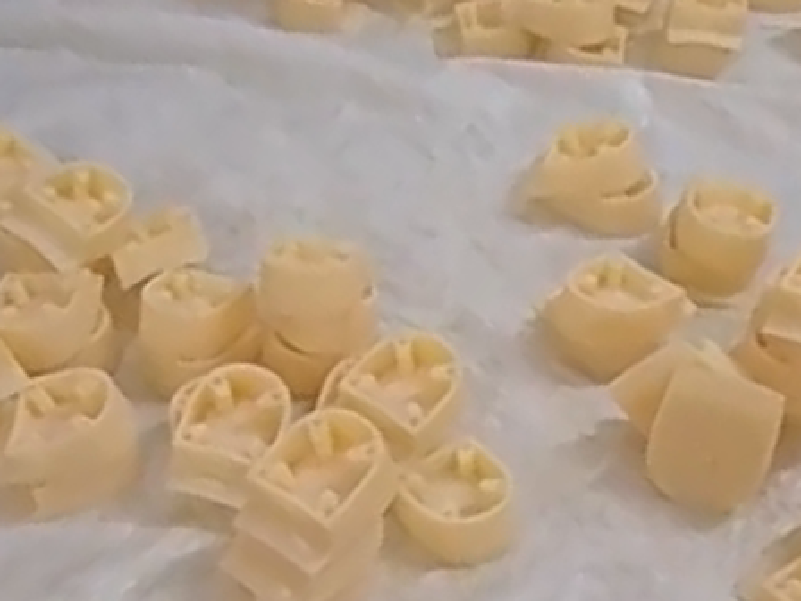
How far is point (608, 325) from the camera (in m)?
0.599
